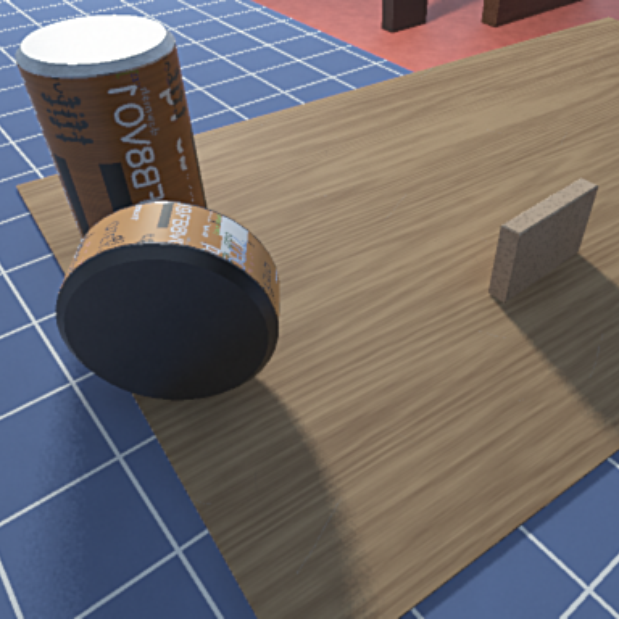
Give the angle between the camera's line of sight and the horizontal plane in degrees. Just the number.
42
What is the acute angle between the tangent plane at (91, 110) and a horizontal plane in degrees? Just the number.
90
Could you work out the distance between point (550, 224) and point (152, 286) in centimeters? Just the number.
19
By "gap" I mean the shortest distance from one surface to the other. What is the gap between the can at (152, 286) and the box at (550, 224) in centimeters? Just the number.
11
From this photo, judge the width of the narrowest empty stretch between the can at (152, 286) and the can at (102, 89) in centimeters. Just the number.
7
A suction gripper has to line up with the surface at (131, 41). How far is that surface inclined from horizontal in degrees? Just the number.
0
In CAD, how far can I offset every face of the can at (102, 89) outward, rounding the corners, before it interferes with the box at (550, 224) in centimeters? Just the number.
17
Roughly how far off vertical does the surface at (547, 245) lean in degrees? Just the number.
0
